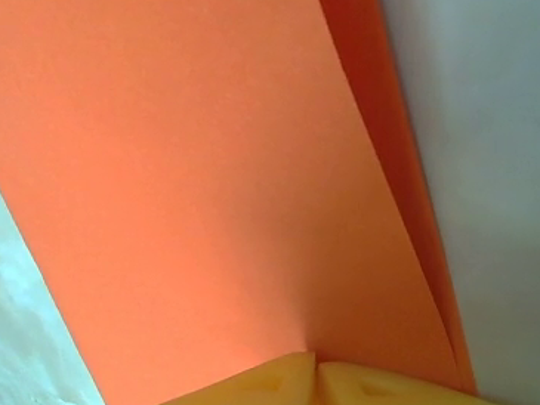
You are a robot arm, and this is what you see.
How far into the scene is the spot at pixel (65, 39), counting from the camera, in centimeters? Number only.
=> 8.6
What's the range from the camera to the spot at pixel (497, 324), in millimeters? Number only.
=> 66
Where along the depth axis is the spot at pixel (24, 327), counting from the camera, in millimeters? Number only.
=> 163
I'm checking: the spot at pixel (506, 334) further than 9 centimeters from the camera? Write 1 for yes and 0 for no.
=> 0
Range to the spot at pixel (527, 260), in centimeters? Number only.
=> 6.0
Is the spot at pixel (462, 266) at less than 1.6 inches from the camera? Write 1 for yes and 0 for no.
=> 0
